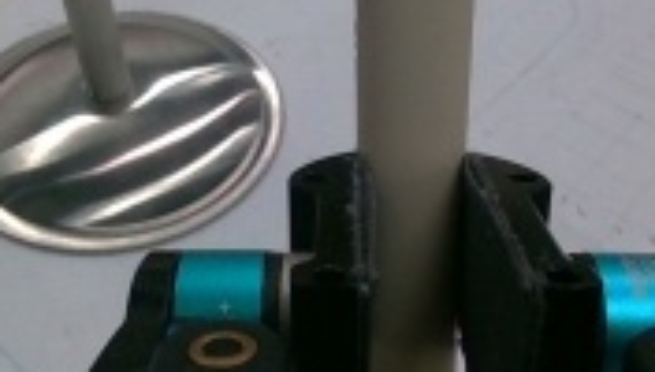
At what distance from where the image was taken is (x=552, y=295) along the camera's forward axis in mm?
75

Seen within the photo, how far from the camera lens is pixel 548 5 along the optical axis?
16.85 inches

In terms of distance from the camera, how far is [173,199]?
33.2 cm

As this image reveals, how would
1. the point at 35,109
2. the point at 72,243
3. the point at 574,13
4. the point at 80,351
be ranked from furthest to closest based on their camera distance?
the point at 574,13, the point at 35,109, the point at 72,243, the point at 80,351

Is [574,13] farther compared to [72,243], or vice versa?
[574,13]

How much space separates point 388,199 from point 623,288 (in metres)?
0.03

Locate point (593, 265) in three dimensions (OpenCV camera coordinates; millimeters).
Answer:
(27, 8, 81)

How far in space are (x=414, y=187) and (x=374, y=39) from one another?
0.064ft

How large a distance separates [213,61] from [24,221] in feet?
0.38

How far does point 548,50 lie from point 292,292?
0.35 m

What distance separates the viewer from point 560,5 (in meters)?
0.43

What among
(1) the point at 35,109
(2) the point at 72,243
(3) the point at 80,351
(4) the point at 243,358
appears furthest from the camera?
(1) the point at 35,109

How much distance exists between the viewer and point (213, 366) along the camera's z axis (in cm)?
6.8

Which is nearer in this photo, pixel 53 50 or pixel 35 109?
pixel 35 109

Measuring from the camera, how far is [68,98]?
0.36 meters

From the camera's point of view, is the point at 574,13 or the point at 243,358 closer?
the point at 243,358

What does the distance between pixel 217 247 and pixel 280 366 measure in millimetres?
257

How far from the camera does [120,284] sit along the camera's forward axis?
0.31 meters

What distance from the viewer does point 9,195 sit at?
328 millimetres

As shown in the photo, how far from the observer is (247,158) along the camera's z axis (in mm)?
349

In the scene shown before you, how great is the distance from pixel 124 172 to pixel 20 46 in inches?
3.96

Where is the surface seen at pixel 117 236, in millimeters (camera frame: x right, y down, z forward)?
(-83, 20, 321)

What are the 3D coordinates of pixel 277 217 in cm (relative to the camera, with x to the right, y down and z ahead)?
(-2.1, 1.3, 33.2)
